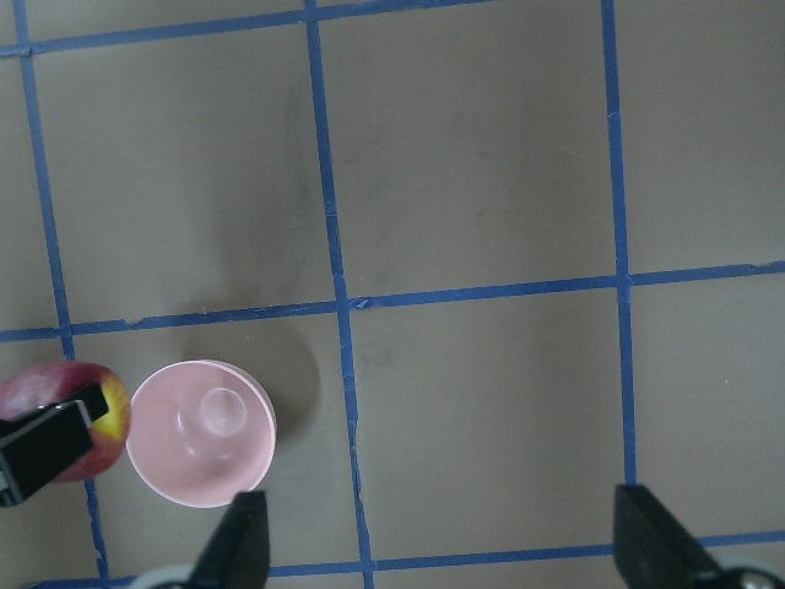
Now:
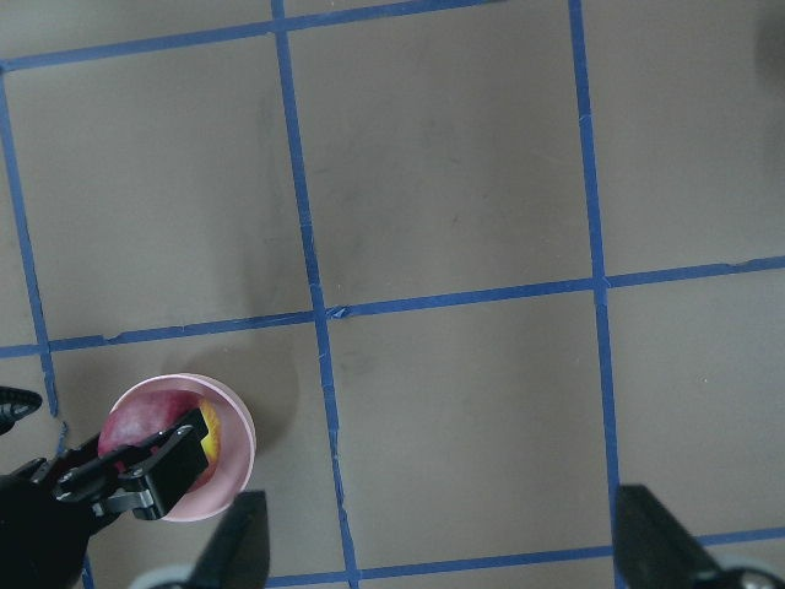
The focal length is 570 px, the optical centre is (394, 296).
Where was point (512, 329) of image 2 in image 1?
[534, 324]
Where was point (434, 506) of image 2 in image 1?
[451, 499]
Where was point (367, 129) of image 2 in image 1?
[395, 120]
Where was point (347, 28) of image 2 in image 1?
[378, 19]
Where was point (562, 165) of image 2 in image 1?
[589, 161]
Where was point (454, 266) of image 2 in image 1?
[478, 260]
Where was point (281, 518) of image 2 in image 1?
[297, 507]
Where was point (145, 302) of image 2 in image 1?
[168, 288]
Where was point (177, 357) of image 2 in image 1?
[198, 344]
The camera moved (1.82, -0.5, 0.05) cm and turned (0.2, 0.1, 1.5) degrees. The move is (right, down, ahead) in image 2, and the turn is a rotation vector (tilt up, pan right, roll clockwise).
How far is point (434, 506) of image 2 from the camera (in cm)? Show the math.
In image 1: (451, 499)
Lens distortion: small
With the camera's turn undone = (451, 499) rotated by (-0.2, -0.1, -1.5) degrees = (455, 500)
Shift in x = 455 - 434 = 21 px
Pixels from centre = 455 - 394 = 61 px
Depth = (focal length * move right - pixels from centre * move ahead) / shift = (570 * 1.82 - 61 * 0.05) / 21 = (1037.4 - 3.05) / 21 = 1034.35 / 21 = 49.3 cm
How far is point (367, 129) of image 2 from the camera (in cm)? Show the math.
In image 1: (395, 120)
Lens distortion: small
With the camera's turn undone = (395, 120) rotated by (-0.2, -0.1, -1.5) degrees = (389, 122)
Shift in x = 389 - 367 = 22 px
Pixels from centre = 389 - 394 = -5 px
Depth = (focal length * move right - pixels from centre * move ahead) / shift = (570 * 1.82 - (-5) * 0.05) / 22 = (1037.4 - (-0.25)) / 22 = 1037.65 / 22 = 47.2 cm
